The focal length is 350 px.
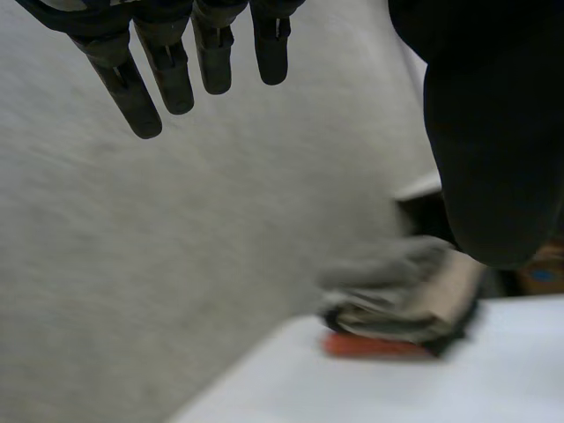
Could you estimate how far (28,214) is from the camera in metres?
0.590

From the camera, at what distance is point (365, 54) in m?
1.928

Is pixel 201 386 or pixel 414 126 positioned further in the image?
pixel 414 126

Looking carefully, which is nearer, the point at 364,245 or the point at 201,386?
the point at 201,386

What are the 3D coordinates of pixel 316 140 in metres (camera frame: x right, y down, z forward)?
(0.131, -0.286, 1.338)

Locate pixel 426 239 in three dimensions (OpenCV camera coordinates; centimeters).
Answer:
(25.4, 4.4, 60.8)

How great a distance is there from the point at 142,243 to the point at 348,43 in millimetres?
1554

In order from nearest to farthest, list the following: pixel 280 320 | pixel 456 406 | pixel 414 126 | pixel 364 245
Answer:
1. pixel 456 406
2. pixel 280 320
3. pixel 364 245
4. pixel 414 126

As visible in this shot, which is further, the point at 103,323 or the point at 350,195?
the point at 350,195

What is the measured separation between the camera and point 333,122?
4.815ft

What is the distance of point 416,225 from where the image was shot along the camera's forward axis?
189.1 centimetres

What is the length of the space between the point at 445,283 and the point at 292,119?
33.46 inches

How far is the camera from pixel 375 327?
588mm

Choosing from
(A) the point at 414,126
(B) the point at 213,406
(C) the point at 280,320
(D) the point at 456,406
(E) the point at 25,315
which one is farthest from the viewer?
(A) the point at 414,126

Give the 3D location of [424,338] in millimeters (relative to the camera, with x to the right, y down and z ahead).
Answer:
(226, 199, 549)

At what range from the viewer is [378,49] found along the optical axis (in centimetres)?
210.3

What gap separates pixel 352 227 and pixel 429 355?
0.829m

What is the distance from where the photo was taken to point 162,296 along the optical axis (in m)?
0.733

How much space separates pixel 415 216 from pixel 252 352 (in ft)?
4.466

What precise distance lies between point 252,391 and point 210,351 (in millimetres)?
158

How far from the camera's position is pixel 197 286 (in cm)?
80.2

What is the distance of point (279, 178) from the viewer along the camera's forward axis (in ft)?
3.663

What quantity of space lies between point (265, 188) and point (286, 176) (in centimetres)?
11.9
